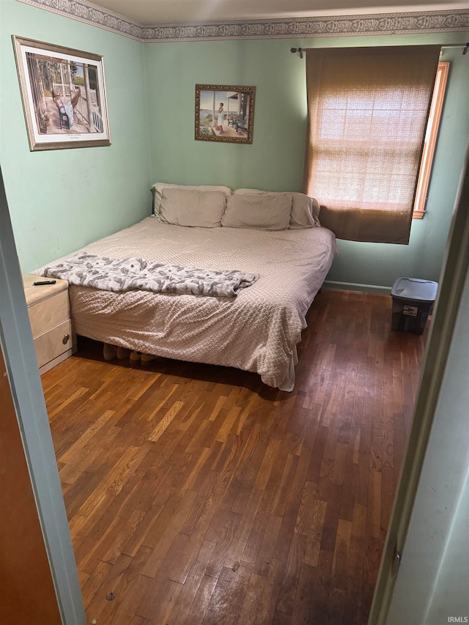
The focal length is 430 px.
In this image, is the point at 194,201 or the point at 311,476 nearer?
the point at 311,476

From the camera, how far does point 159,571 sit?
62.1 inches

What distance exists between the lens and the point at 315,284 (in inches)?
123

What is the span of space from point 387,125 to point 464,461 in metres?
3.65

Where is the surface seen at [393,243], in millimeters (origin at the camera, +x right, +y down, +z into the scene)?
(1461, -631, 3973)

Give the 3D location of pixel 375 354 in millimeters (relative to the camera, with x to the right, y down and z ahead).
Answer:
(1025, 304, 3150)

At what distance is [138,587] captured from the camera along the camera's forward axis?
1.52m

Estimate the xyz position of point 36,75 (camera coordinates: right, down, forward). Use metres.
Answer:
(-1.33, -1.59, 2.92)

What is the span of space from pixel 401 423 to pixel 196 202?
2746 millimetres

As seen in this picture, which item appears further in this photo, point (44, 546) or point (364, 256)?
point (364, 256)

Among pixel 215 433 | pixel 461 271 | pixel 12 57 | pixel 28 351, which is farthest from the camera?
pixel 12 57

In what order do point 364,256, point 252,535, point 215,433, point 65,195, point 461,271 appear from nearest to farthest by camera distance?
point 461,271, point 252,535, point 215,433, point 65,195, point 364,256

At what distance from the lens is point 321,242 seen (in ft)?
11.8

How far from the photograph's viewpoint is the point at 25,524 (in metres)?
1.05

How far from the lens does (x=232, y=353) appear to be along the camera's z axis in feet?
8.77

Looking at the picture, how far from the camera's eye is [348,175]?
390cm

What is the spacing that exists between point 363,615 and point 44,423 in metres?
1.21

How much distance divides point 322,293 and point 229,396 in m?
2.00

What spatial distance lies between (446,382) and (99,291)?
2.53m

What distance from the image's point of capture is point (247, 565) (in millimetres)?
1601

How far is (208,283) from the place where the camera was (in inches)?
105

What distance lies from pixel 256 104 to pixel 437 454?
401cm
